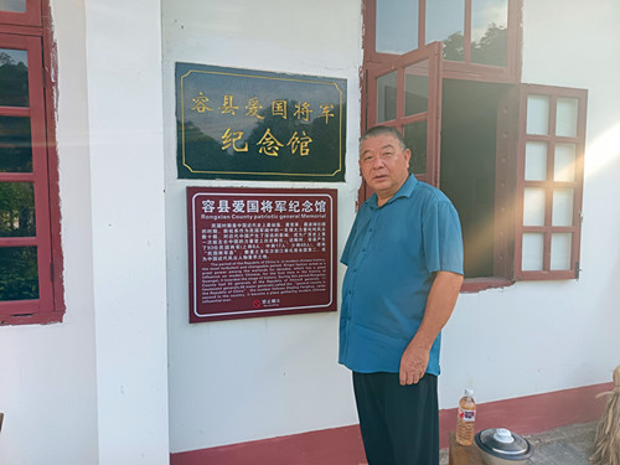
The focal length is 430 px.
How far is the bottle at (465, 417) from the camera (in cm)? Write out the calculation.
Edge pixels: (468, 388), (463, 445)
True span ≈ 23.1 cm
Apparent span = √((468 - 463)² + (445 - 388)²) = 57 px
Distance from the camera = focal length × true span / apparent span = 430 × 23.1 / 57 = 174.3 cm
